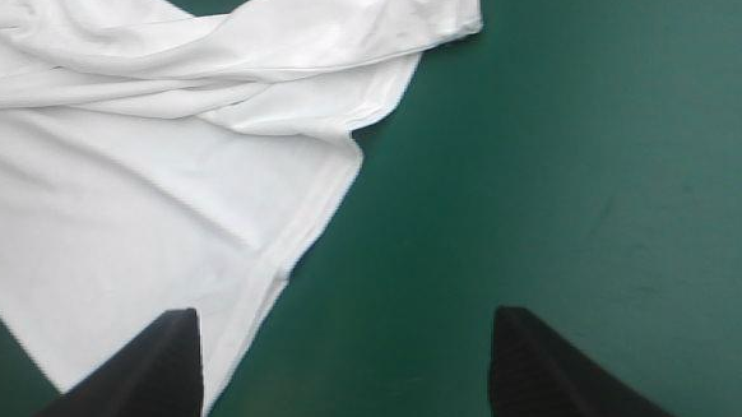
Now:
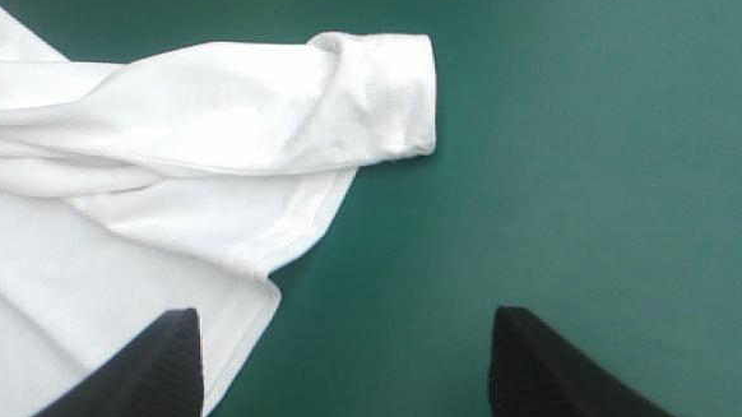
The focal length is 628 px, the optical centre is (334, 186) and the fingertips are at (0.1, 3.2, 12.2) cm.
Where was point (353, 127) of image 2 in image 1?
[413, 19]
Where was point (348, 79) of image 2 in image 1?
out of view
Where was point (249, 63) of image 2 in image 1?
out of view
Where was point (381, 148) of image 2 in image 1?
[437, 33]
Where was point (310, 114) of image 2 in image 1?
[379, 14]
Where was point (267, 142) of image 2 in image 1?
[347, 43]
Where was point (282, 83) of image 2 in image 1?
out of view
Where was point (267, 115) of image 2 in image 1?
[347, 23]
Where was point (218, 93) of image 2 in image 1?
[309, 14]
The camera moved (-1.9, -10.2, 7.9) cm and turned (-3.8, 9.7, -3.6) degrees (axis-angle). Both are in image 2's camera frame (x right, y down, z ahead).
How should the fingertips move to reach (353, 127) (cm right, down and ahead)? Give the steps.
Match in image 1: (413, 19)
Lens distortion: small
Corrected for the turn = (413, 19) rotated by (3.8, -9.7, 3.6) degrees = (319, -23)
Shift in y = -23 - 127 = -150 px
Pixels from centre = -23 - 186 = -209 px
Depth = (focal length * move down - pixels from centre * move ahead) / shift = (628 * (-10.2) - (-209) * 7.9) / (-150) = (-6405.6 - (-1651.1)) / (-150) = -4754.5 / (-150) = 31.7 cm
Right of the camera = (x - centre x) * depth / focal length = (353 - 334) * 31.7 / 628 = 1.0 cm
Down from the camera = (y - centre y) * depth / focal length = (127 - 186) * 31.7 / 628 = -3.0 cm
Offset = (right, down, depth) - fingertips = (1.0, -3.0, 31.7) - (0.1, 3.2, 12.2) = (0.9, -6.2, 19.5) cm
Would the fingertips close on that exact spot? no
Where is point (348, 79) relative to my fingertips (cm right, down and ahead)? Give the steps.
Match in image 1: out of view, so can't triangulate
Estimated depth: about 31.6 cm
Right of the camera = (x - centre x) * depth / focal length = (348 - 334) * 31.6 / 628 = 0.7 cm
Down from the camera = (y - centre y) * depth / focal length = (79 - 186) * 31.6 / 628 = -5.4 cm
Offset = (right, down, depth) - fingertips = (0.7, -5.4, 31.6) - (0.1, 3.2, 12.2) = (0.6, -8.6, 19.4) cm
Would the fingertips close on that exact spot? no
